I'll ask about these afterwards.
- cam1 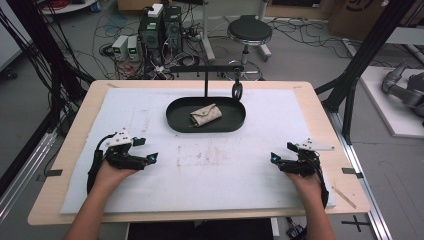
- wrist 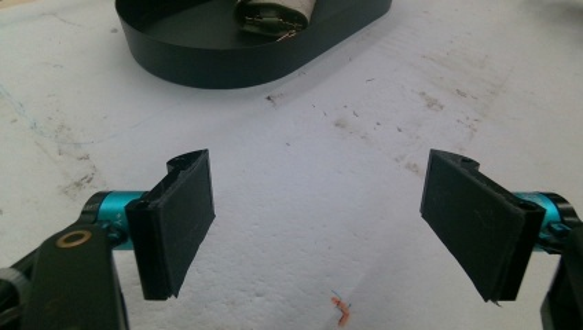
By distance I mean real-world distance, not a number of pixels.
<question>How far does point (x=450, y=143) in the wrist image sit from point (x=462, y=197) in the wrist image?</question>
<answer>122 mm</answer>
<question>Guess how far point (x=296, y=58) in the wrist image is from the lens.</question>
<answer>223 mm</answer>
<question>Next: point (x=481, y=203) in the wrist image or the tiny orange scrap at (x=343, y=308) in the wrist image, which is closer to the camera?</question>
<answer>Point (x=481, y=203) in the wrist image</answer>
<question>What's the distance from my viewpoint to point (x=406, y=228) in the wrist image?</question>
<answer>148 mm</answer>
